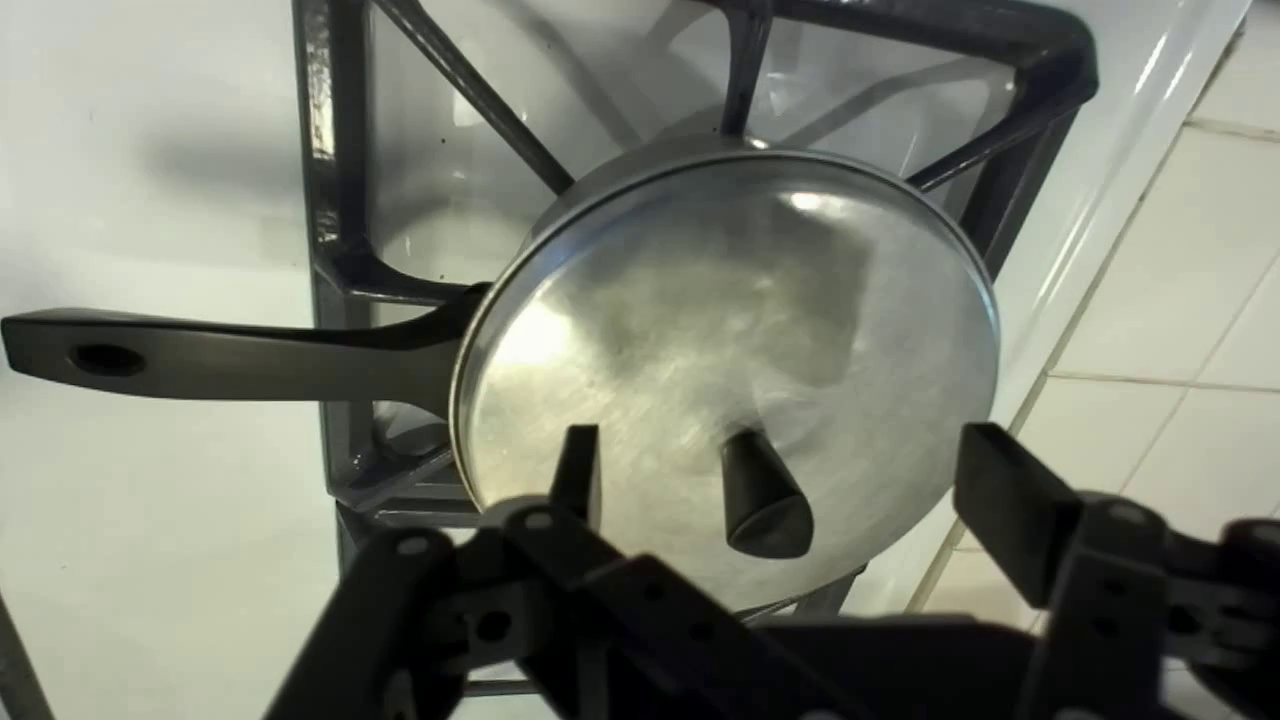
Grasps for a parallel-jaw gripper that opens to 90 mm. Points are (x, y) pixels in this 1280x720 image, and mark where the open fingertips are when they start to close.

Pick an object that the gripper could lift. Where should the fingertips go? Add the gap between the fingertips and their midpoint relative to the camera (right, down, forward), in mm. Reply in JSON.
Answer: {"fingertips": [[672, 497], [822, 438]], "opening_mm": 44, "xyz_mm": [28, 29, 203]}

